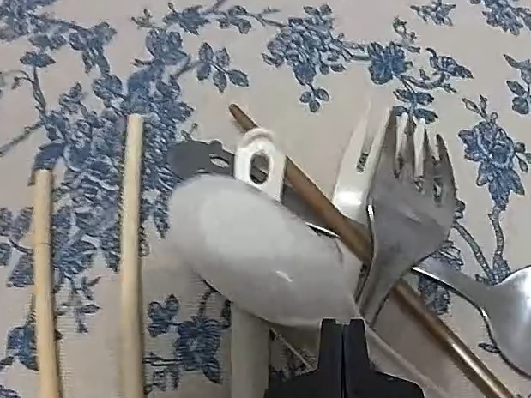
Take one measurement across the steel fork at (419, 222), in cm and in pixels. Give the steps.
Real span ≈ 2.5 cm
Edge pixels: (367, 216), (452, 226)
Span in the image = √((452 − 367)² + (226 − 216)²) = 86 px
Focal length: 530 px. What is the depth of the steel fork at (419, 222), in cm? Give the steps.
Distance = focal length × real span / span in the image = 530 × 2.5 / 86 = 15.4 cm
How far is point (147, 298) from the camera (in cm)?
14.8
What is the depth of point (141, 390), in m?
0.134
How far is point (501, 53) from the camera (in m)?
0.228
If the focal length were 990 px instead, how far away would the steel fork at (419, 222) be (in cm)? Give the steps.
Distance = focal length × real span / span in the image = 990 × 2.5 / 86 = 28.8 cm
